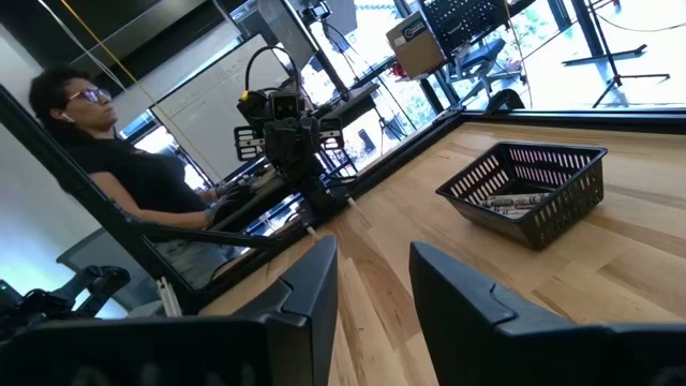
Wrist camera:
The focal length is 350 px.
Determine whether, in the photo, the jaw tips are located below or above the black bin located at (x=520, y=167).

The jaw tips appear below the black bin located at (x=520, y=167) in the photo.

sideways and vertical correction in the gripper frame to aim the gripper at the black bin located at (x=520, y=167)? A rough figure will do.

To center the black bin located at (x=520, y=167) on the tool axis, the gripper moves 199 millimetres right and 65 millimetres down.

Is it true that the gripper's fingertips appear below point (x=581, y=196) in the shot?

Yes.

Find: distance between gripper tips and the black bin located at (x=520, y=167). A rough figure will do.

Measured at the fingertips, my distance to the black bin is 381 millimetres.

